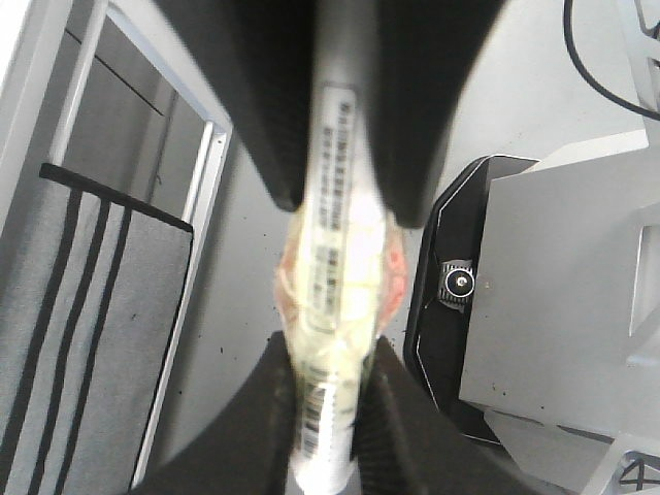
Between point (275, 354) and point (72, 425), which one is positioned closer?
point (275, 354)

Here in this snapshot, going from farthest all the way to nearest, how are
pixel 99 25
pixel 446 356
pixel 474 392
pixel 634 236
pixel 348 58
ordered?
pixel 446 356 → pixel 474 392 → pixel 634 236 → pixel 99 25 → pixel 348 58

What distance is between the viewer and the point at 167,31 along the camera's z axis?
0.494 metres

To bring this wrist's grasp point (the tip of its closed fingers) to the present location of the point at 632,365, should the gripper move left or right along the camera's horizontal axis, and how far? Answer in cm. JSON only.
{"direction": "right", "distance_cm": 27.2}

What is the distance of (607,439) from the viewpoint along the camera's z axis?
0.494 m

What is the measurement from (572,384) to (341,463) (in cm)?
52.9

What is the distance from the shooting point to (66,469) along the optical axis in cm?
44.9

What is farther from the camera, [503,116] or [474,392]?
[503,116]

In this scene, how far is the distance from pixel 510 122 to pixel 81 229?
0.908 metres

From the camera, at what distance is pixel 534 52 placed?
1094mm

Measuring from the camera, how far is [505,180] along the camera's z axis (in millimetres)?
811

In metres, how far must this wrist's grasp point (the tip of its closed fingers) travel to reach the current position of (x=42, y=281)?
0.335

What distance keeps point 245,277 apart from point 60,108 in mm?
714

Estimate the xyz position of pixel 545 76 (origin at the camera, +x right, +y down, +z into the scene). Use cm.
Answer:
(45.3, -31.7, 108.3)

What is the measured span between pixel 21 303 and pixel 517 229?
619mm

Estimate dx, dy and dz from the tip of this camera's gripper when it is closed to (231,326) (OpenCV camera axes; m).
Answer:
(-0.202, 0.171, 0.926)

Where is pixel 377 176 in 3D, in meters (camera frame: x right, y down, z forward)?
(0.007, -0.008, 0.078)

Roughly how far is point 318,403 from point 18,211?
0.326 meters

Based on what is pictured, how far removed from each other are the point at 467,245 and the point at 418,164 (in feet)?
2.845

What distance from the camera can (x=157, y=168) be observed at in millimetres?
1053

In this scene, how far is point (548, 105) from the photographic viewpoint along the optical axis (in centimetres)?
107.3

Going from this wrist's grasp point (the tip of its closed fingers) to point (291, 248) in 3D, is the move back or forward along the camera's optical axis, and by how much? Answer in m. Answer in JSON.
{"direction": "back", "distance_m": 0.021}

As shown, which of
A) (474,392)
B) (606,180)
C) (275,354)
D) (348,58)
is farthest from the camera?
(474,392)

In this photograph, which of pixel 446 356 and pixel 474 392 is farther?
pixel 446 356

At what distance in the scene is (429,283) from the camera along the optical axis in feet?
3.014

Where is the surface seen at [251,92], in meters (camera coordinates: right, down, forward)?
(-0.011, -0.018, 0.068)

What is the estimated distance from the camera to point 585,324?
1.807 feet
